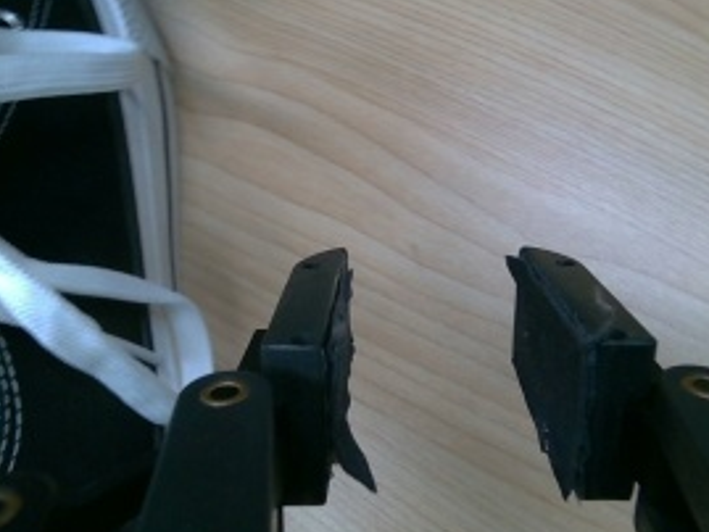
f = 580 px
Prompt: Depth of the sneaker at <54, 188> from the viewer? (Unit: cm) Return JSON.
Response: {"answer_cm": 15.2}

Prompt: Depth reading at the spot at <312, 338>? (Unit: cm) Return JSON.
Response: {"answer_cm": 7.7}

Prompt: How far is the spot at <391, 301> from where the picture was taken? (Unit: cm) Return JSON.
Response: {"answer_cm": 17.6}

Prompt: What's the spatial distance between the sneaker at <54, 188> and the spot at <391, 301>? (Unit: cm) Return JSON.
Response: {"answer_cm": 9.7}

